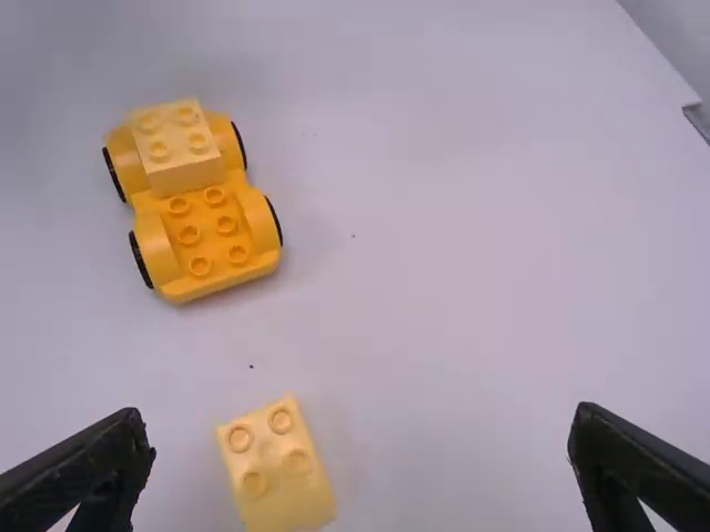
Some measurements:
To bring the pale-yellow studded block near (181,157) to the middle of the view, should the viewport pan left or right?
left
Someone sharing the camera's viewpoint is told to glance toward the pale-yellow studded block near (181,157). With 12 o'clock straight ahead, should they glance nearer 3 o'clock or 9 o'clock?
9 o'clock
